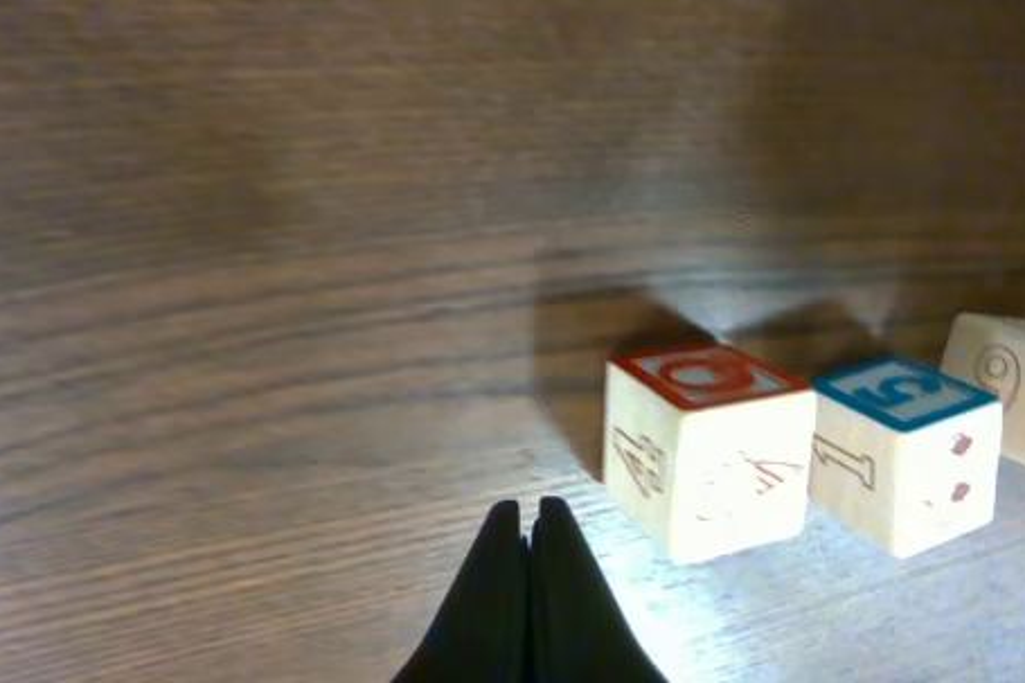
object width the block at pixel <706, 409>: 40 mm
